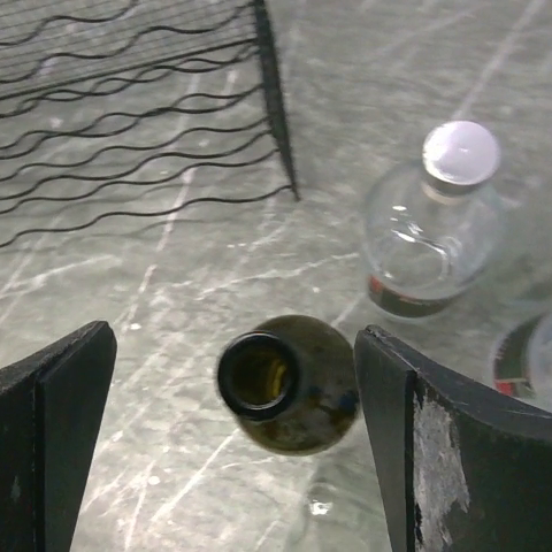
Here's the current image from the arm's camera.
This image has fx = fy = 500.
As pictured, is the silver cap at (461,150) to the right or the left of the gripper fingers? right
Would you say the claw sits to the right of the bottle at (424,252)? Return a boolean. false
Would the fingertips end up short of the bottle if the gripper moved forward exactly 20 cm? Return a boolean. false
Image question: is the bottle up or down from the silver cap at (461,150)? down
